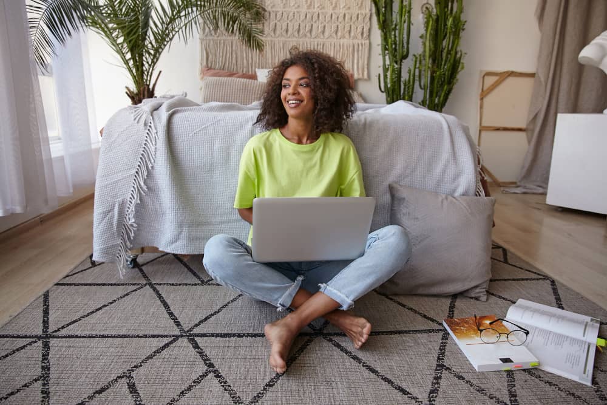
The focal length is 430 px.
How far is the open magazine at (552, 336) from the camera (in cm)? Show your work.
Endpoints: (506, 318), (597, 342)
Real span ~ 26.5 cm
Span in pixels = sqrt((597 - 506)**2 + (342 - 318)**2) = 94 px
Distance from the camera = focal length * real span / span in pixels = 430 * 26.5 / 94 = 121.2 cm
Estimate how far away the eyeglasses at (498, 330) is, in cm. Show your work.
Endpoints: (476, 328), (529, 332)
Real span ~ 15.0 cm
Span in pixels = sqrt((529 - 476)**2 + (332 - 328)**2) = 53 px
Distance from the camera = focal length * real span / span in pixels = 430 * 15.0 / 53 = 121.7 cm
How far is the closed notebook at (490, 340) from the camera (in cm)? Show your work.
Endpoints: (443, 321), (539, 365)
Real span ~ 28.4 cm
Span in pixels = sqrt((539 - 443)**2 + (365 - 321)**2) = 106 px
Distance from the camera = focal length * real span / span in pixels = 430 * 28.4 / 106 = 115.2 cm
